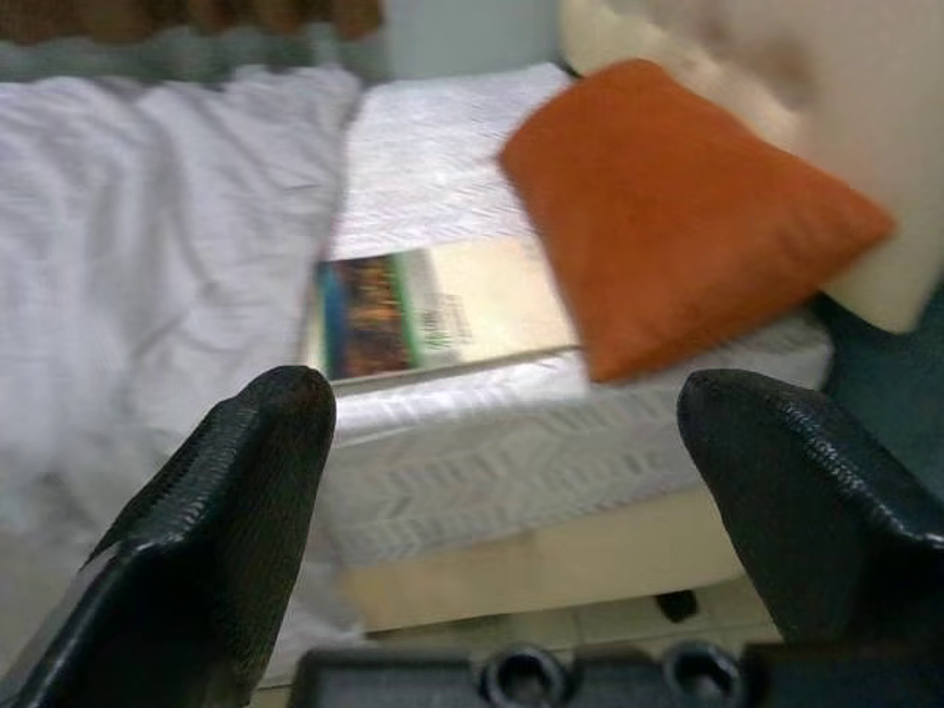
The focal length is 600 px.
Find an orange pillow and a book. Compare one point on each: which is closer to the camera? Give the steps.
Orange pillow: at (686, 229), depth ≈ 47.9 cm
Book: at (463, 303), depth ≈ 60.0 cm
Comparison: 47.9 < 60.0
Closer: orange pillow
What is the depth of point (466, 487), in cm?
55.4
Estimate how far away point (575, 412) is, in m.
0.53
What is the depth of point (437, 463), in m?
0.53
